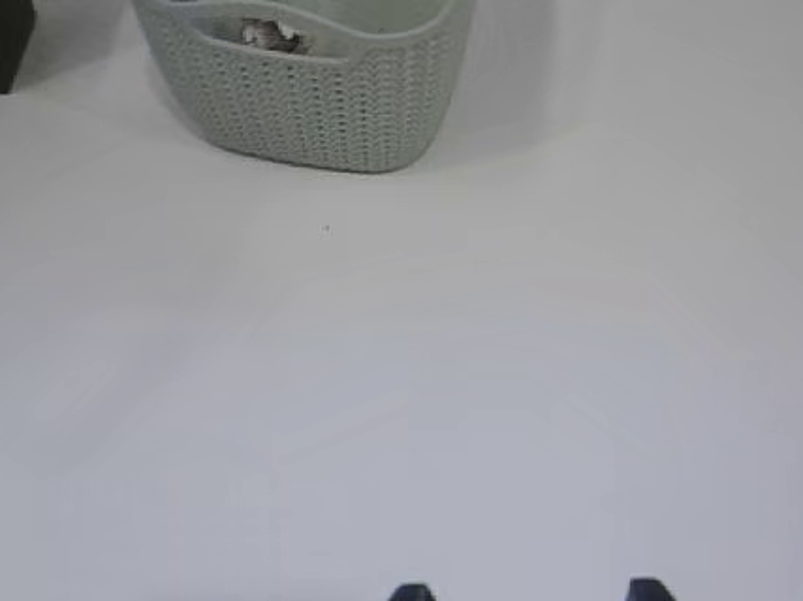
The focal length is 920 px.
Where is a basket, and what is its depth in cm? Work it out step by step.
Position in the image: (360, 102)
Opposite edges: (172, 86), (452, 86)
Span in pixels = 452 - 172 = 280 px
Physical span ≈ 13.2 cm
Distance from the camera = focal length · physical span / span in pixels = 920 · 13.2 / 280 = 43.4 cm
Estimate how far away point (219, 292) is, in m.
0.429
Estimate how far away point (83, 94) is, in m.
0.491
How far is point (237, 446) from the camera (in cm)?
38.7
